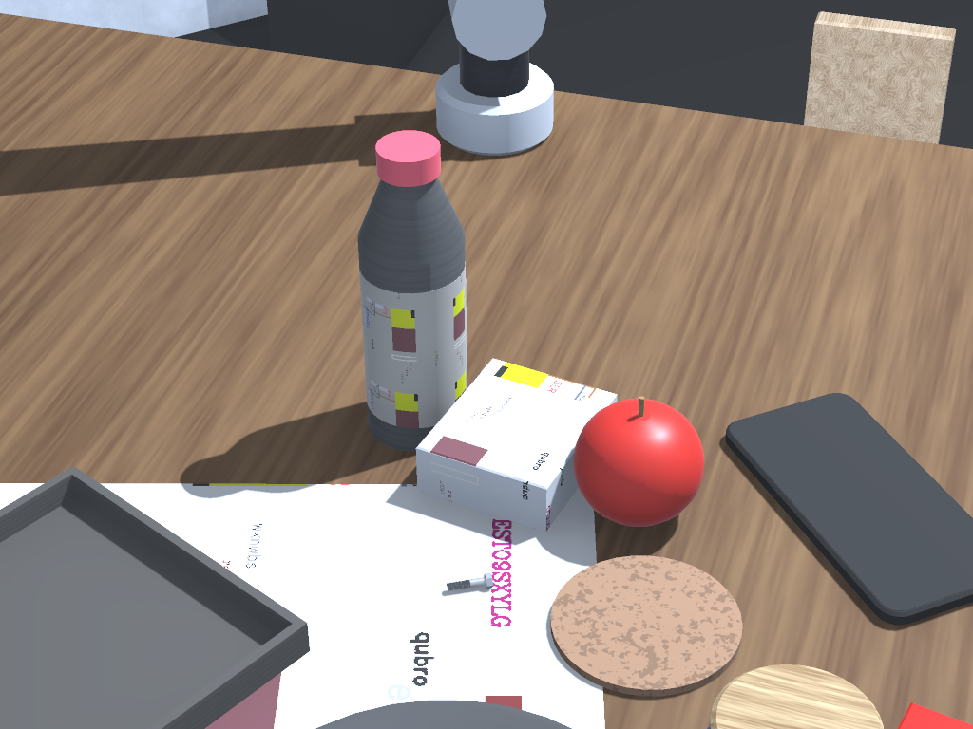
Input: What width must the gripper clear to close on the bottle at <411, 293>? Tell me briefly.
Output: 5.0 centimetres
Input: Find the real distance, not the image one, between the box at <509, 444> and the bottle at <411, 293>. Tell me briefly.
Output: About 8.7 centimetres.
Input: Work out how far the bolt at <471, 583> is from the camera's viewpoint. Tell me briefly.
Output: Depth: 86.3 centimetres.
